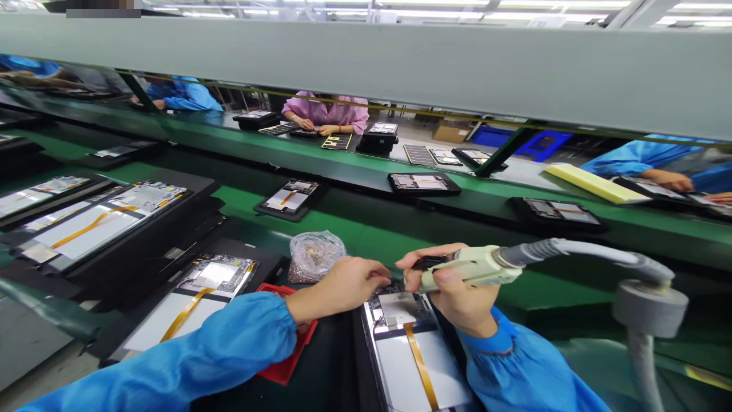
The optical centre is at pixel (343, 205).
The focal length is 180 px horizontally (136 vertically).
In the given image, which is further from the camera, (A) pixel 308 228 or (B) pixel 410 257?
(A) pixel 308 228

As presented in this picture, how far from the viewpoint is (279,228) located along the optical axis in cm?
50.2

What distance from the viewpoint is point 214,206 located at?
406 millimetres

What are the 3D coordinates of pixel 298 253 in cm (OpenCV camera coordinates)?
(-10.0, 14.3, 40.4)

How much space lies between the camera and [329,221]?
542mm

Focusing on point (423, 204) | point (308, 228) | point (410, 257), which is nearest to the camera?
point (410, 257)

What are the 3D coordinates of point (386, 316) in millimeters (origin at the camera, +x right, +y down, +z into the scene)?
(67, 230, 281)

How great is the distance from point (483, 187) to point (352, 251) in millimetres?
650

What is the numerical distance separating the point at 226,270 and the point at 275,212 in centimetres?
24.5

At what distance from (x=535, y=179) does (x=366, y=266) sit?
3.590 feet

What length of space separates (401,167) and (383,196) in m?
0.264

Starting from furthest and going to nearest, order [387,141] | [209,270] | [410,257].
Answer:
[387,141]
[209,270]
[410,257]

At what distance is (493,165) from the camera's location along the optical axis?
733 millimetres

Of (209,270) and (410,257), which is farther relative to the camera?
(209,270)

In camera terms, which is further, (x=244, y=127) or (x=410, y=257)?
(x=244, y=127)

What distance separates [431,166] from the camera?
845mm

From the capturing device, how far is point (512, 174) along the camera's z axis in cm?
88.0

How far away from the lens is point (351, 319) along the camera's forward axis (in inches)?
11.20

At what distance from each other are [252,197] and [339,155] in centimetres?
48.0

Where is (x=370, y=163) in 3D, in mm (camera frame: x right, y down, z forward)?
(127, -250, 839)

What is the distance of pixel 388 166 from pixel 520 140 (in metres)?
0.480

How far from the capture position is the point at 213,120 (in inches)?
55.33

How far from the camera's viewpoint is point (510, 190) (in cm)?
72.5
